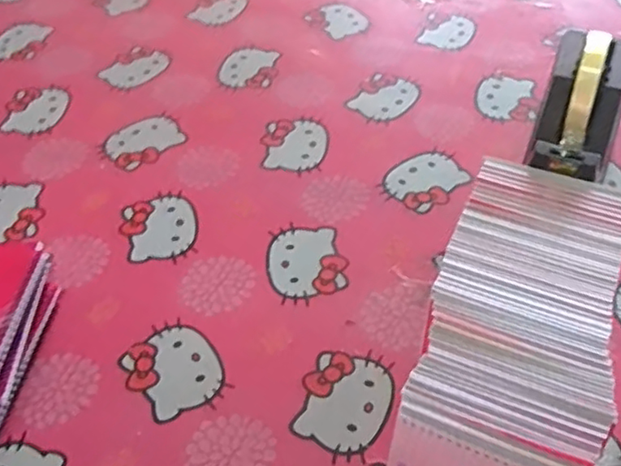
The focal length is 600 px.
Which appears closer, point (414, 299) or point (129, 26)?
point (414, 299)

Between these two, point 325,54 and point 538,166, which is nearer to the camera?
point 538,166

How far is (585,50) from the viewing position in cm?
50.7

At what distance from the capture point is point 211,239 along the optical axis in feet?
1.978

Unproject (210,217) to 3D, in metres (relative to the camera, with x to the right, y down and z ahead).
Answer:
(-0.098, -0.015, 0.621)

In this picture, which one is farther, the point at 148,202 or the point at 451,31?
the point at 451,31

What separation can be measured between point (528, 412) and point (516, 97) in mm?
414

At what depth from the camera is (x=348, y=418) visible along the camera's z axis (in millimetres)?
472

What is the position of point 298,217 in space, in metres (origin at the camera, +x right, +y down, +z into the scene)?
(-0.010, -0.015, 0.604)

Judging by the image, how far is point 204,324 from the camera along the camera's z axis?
545mm

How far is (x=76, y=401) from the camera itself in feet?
1.704

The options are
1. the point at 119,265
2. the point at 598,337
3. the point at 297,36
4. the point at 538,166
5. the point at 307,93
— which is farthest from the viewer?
the point at 297,36

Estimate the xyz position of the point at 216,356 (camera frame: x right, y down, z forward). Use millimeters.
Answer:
(-78, 105, 524)

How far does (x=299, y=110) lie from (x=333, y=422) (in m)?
0.369

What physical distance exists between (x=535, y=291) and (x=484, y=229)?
68mm

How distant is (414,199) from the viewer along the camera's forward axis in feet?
1.971

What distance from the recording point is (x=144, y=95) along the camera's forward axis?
753 mm

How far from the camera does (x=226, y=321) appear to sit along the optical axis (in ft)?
1.788

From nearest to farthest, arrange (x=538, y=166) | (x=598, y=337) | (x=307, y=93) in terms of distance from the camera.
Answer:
(x=598, y=337), (x=538, y=166), (x=307, y=93)

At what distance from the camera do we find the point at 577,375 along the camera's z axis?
0.391m

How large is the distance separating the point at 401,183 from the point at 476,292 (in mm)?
202

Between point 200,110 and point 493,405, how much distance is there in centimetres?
48.8

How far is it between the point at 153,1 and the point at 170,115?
0.837 feet
